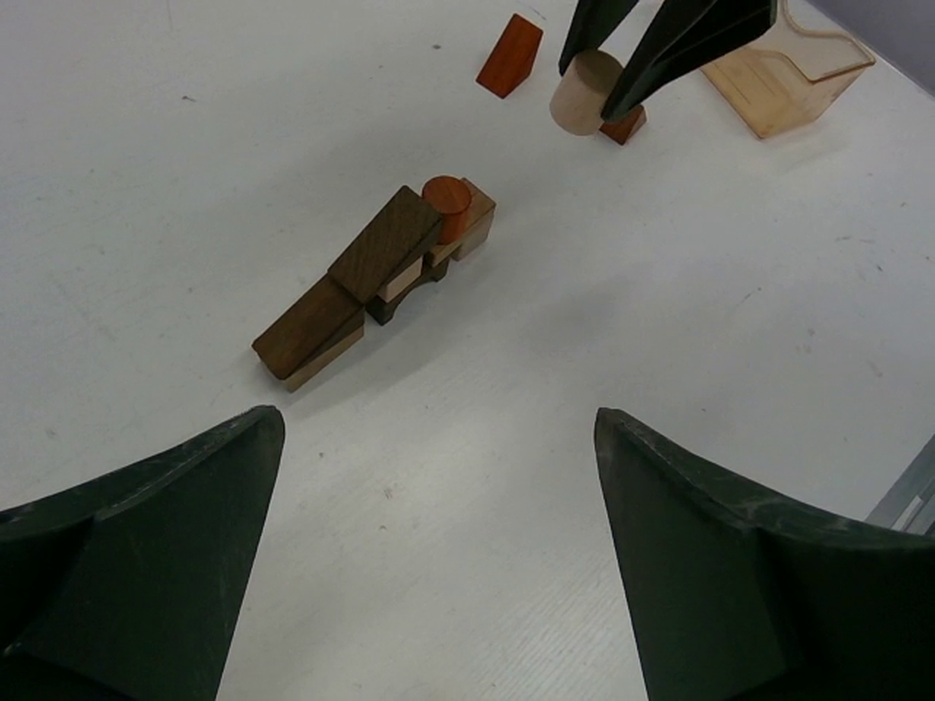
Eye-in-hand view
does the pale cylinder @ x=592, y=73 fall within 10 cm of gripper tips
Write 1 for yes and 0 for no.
0
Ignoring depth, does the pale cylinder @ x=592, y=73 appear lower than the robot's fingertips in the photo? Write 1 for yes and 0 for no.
0.
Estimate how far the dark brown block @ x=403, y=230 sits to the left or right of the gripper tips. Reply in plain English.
It's 2.5 cm left.
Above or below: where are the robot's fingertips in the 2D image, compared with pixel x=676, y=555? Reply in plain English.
In the 2D image, the robot's fingertips are above pixel x=676, y=555.
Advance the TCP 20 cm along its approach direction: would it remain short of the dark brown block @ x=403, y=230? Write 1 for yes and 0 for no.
0
